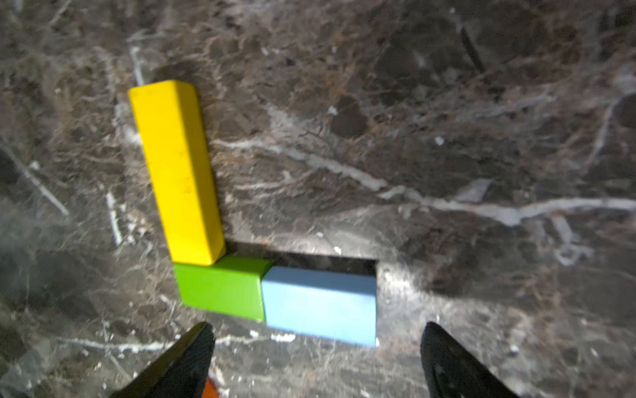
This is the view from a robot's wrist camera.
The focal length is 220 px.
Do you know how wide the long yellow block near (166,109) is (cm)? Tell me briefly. Somewhere near 3.3 cm.
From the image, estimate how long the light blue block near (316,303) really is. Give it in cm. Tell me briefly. Looks like 5.9 cm.
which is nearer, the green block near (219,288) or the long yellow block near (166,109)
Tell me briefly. It looks like the long yellow block is nearer.
